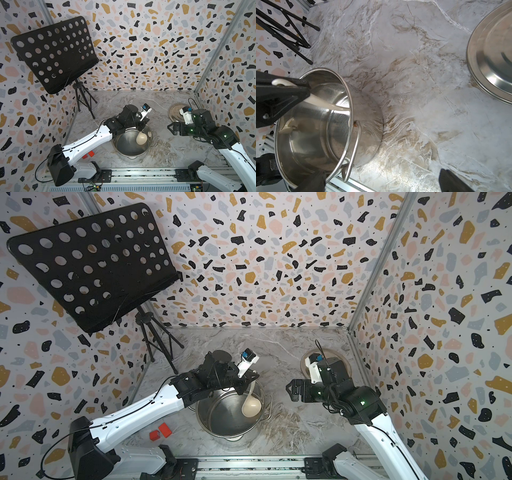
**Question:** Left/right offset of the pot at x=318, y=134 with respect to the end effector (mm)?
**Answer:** Left: 234 mm.

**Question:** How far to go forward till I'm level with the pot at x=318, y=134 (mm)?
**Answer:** 276 mm.

